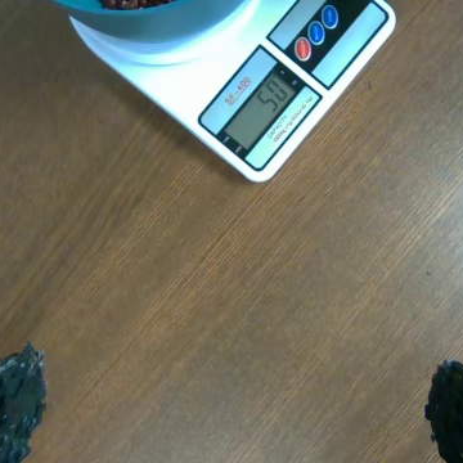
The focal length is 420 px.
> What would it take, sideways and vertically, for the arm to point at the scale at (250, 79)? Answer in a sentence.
You point straight at the scale after moving 0.2 inches right and 1.6 inches up.
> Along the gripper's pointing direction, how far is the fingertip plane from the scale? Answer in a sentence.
Ignoring sideways offset, the scale is ahead of the fingertips along the approach axis by 9.0 inches.
